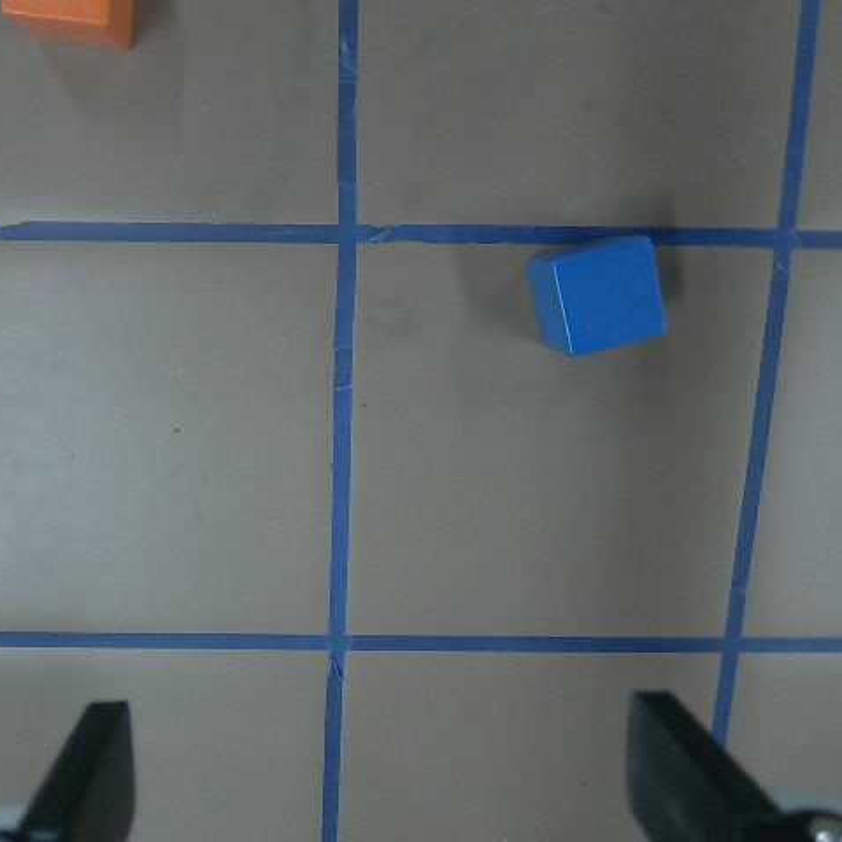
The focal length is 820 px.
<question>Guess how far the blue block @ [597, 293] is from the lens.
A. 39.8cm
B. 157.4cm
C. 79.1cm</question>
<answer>A.</answer>
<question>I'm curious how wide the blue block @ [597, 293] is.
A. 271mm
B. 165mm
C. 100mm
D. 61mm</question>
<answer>D.</answer>
